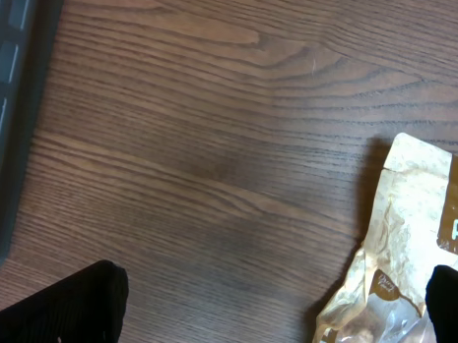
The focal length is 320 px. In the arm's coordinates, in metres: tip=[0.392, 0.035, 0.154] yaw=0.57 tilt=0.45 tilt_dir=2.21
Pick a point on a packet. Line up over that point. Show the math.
Packet: pixel (454, 219)
Where the gripper would land: (277, 209)
Gap right in the picture ≈ 0.116 m
Gap up in the picture ≈ 0.001 m
Picture right, in the arm's axes = (cos(yaw), sin(yaw)) = (cos(0.57), sin(0.57)) = (0.842, 0.540)
Picture up, in the arm's axes = (-sin(yaw), cos(yaw)) = (-0.540, 0.842)
Move = gap right · picture right + gap up · picture up = 0.116 · (0.842, 0.540) + 0.001 · (-0.540, 0.842) = (0.097, 0.063) m
Target = tip + move = (0.392, 0.035) + (0.097, 0.063) = (0.489, 0.098) m
Length of the move = √(0.097² + 0.063²) = 0.116 m
Lined up already (within 0.02 m)? 0.116 ≥ 0.02, so no
